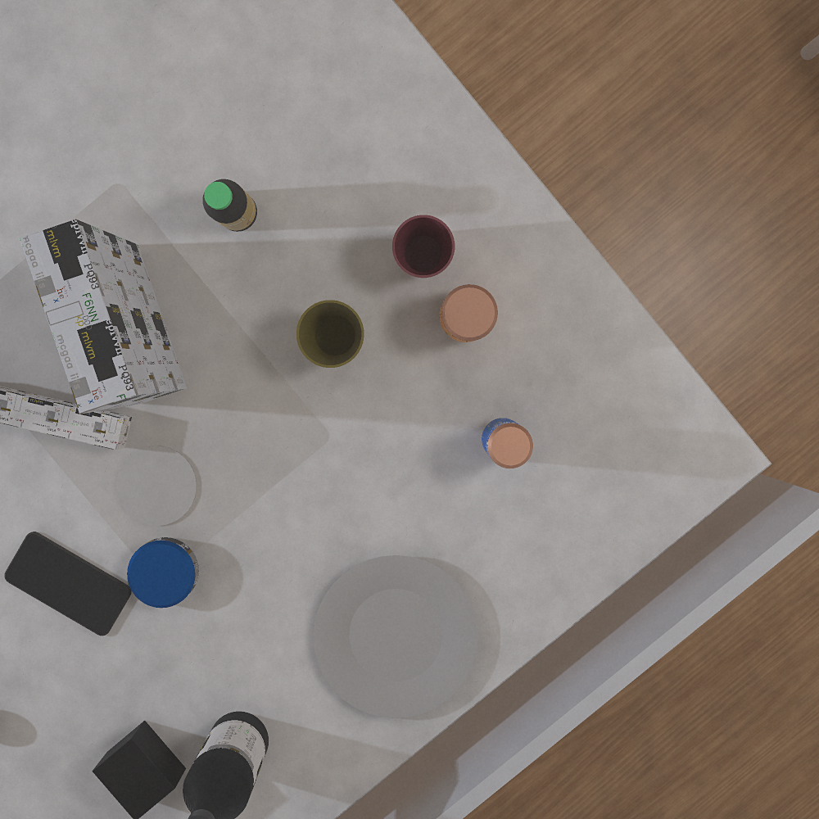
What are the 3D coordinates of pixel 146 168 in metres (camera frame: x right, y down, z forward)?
(-0.331, -0.303, 1.569)

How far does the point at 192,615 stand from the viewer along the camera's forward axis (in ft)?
5.223

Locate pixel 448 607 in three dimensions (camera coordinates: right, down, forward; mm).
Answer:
(49, 250, 1580)

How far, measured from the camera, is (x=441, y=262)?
5.053ft

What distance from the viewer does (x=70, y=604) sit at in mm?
1584

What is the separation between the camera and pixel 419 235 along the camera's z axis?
1.565 meters

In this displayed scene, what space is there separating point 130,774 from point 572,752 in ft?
4.006

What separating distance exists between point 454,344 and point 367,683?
0.444 meters

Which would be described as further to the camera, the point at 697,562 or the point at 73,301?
the point at 697,562

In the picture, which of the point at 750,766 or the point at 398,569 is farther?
the point at 750,766

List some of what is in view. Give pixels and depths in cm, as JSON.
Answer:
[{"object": "cup", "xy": [330, 333], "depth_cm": 157.3}]

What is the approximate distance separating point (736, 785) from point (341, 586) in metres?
1.312

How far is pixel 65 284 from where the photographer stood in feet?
4.214

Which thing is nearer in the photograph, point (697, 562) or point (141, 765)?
point (141, 765)

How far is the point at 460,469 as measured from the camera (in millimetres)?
1583

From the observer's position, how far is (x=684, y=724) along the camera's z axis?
98.90 inches

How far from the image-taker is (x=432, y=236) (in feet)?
5.110

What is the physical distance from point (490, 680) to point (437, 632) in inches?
3.62
